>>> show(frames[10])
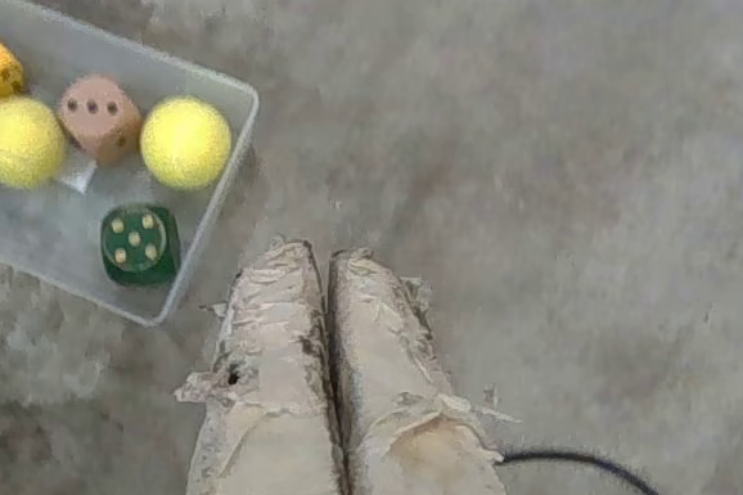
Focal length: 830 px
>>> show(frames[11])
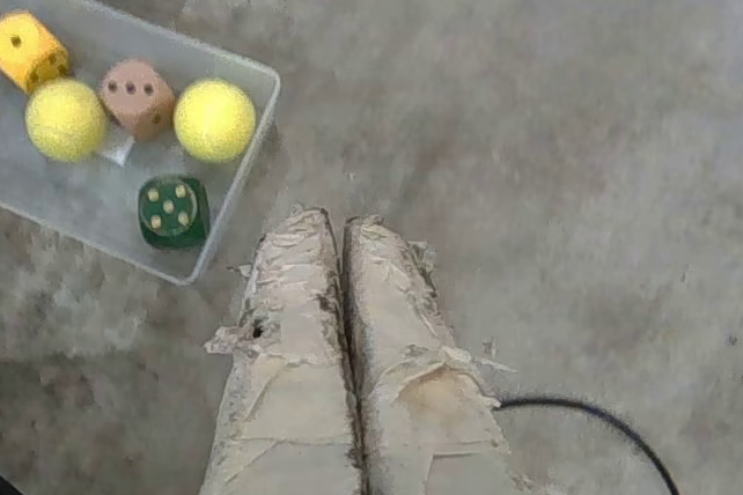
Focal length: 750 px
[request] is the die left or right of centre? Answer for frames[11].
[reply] Left
